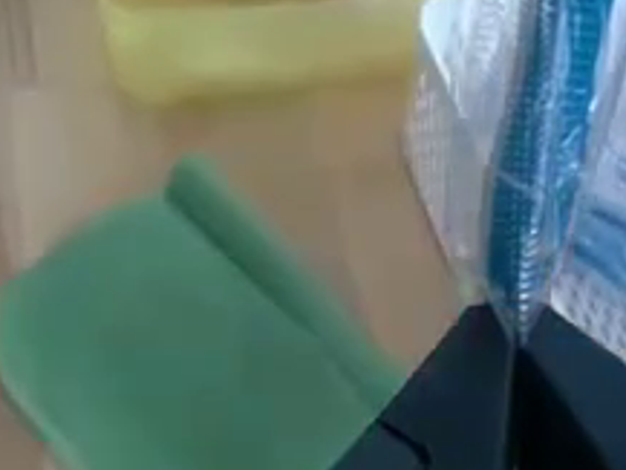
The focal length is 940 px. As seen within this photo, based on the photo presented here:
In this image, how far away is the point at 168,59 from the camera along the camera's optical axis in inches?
16.91

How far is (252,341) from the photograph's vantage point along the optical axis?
374mm

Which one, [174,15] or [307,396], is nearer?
[307,396]

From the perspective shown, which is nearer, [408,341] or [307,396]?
[307,396]

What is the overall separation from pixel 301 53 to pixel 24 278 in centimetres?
16.2

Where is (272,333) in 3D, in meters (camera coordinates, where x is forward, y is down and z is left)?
(0.375, 0.038, 0.014)

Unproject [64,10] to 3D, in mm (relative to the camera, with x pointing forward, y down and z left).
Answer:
(470, -111, 120)

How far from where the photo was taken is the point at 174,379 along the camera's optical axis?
36.9 centimetres

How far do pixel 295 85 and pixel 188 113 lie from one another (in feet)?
0.179

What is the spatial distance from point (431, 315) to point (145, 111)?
0.536 ft

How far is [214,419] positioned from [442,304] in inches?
4.41

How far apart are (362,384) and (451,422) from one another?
0.975 ft

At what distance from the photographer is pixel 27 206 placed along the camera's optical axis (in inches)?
16.12

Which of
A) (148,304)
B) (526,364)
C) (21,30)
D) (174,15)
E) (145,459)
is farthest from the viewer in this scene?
(21,30)

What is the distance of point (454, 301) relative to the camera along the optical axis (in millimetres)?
412

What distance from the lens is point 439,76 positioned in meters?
0.376

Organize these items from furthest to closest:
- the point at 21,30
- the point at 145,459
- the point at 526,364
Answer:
the point at 21,30
the point at 145,459
the point at 526,364

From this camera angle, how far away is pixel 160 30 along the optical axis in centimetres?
41.5

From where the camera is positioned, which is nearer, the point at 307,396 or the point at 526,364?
the point at 526,364

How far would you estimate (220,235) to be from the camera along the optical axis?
399 mm

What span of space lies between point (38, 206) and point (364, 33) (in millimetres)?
168

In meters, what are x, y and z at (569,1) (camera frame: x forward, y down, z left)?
(0.092, -0.024, -0.026)

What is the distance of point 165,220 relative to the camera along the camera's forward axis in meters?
0.403
